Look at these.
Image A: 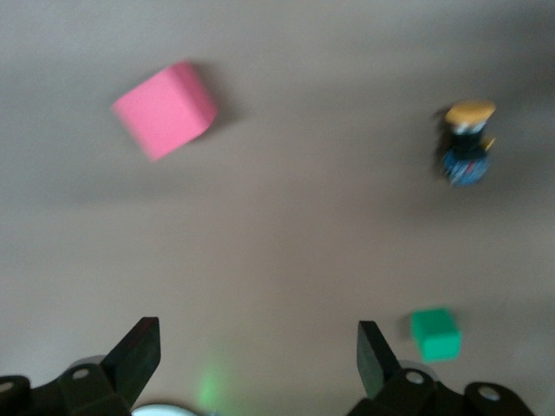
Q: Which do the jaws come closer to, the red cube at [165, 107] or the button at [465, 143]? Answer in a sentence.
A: Of the two candidates, the red cube at [165, 107] and the button at [465, 143], the one nearest the TCP is the red cube.
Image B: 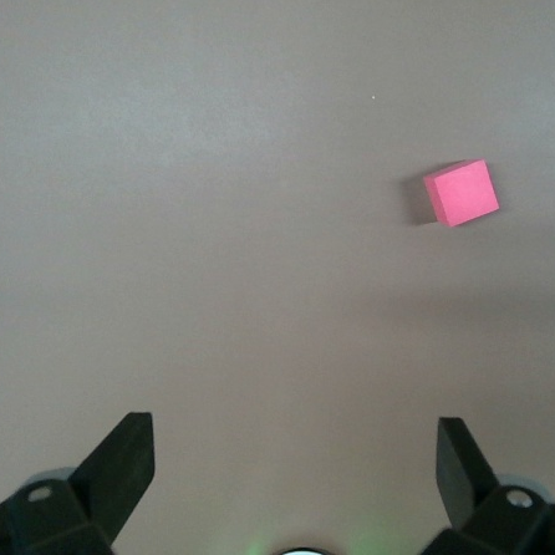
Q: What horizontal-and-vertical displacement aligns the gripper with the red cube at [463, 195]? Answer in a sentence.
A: Lining the jaws up with the red cube at [463, 195] requires a translation of 16.3cm to the right and 10.4cm up.
